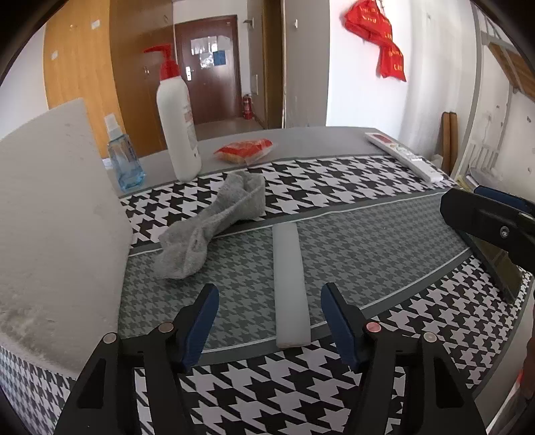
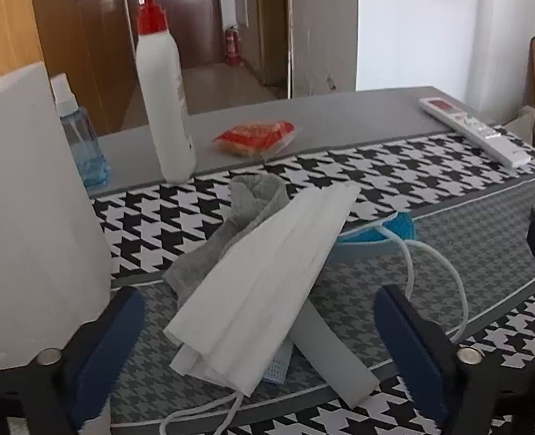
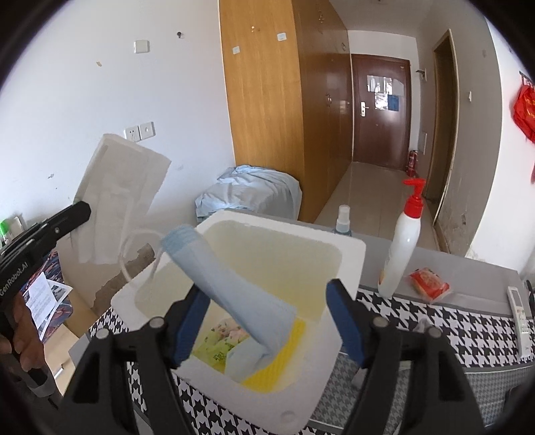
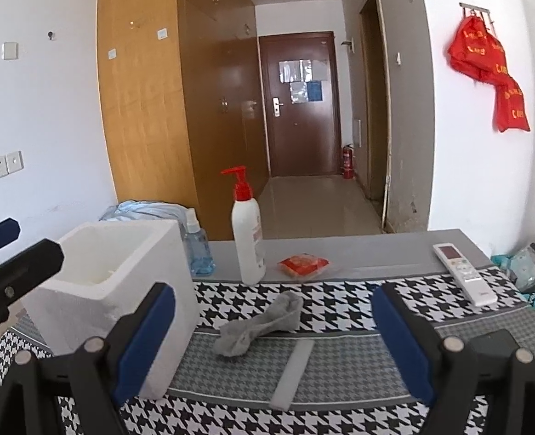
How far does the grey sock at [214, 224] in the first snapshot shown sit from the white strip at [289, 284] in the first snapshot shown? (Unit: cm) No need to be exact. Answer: around 7 cm
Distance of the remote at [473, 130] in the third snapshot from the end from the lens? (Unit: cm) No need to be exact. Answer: around 35 cm
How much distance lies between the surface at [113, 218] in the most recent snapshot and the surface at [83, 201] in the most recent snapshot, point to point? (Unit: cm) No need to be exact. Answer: around 21 cm
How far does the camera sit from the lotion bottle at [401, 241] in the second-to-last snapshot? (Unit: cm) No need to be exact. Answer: around 24 cm
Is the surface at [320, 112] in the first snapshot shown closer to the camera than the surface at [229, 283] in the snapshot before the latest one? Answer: no
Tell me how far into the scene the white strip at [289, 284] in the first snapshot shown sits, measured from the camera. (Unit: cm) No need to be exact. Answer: around 14 cm
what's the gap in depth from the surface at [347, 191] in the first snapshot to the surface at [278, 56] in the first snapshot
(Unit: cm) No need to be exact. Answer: around 154 cm
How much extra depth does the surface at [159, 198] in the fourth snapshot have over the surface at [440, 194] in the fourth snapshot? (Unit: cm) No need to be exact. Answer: around 36 cm
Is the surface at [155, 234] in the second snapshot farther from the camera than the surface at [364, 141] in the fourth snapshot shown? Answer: no
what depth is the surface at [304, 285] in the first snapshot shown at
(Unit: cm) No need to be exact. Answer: around 14 cm
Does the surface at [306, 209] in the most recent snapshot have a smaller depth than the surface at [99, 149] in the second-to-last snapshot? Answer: no
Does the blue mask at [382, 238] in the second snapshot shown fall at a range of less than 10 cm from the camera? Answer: no
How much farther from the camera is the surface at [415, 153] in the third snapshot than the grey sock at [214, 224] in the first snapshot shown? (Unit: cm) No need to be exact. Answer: 240 cm
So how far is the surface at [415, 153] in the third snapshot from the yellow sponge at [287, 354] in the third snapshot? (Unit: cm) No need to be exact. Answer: around 362 cm
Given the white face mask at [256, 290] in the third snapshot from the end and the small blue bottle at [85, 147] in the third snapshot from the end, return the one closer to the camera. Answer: the white face mask
